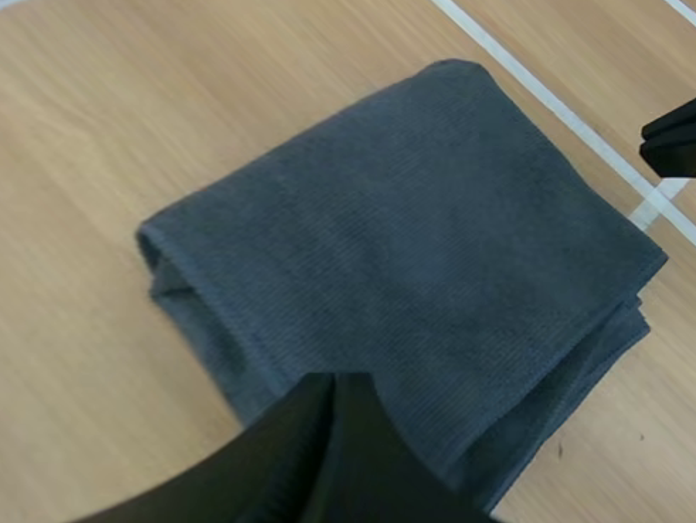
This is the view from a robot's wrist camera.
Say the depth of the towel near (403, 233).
Approximately 26.2 cm
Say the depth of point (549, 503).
Approximately 25.3 cm
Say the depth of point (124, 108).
Approximately 33.6 cm
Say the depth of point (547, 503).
Approximately 25.3 cm
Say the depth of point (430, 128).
Approximately 29.2 cm
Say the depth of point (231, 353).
Approximately 24.9 cm
